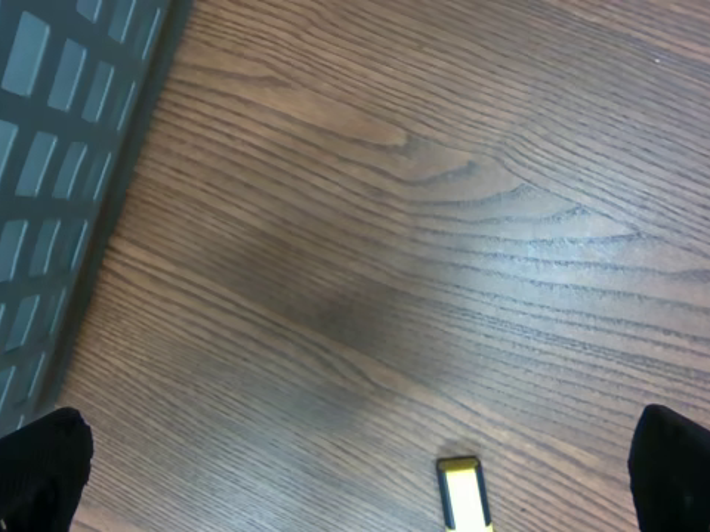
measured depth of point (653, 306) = 10 inches
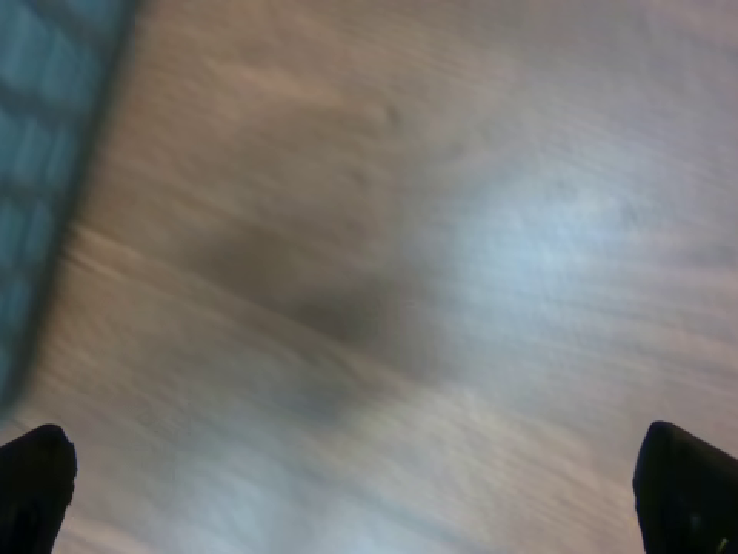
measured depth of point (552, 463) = 11 inches
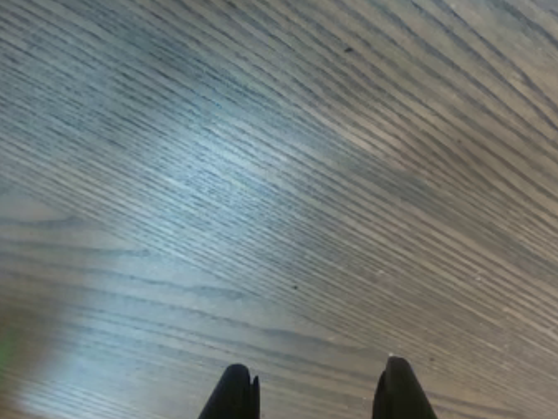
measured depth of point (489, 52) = 7 inches
